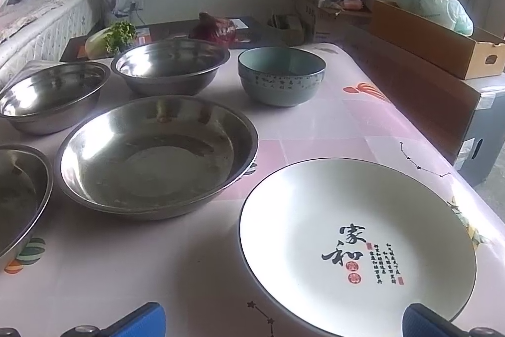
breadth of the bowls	0.11 m
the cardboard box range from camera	0.91 m
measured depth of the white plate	0.30 m
